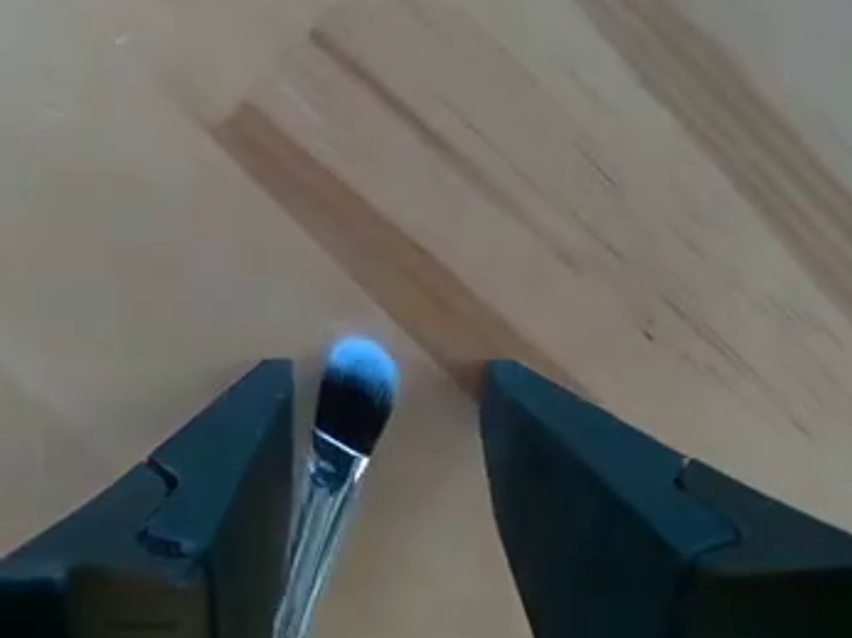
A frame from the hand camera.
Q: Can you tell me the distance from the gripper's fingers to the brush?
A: 9 mm
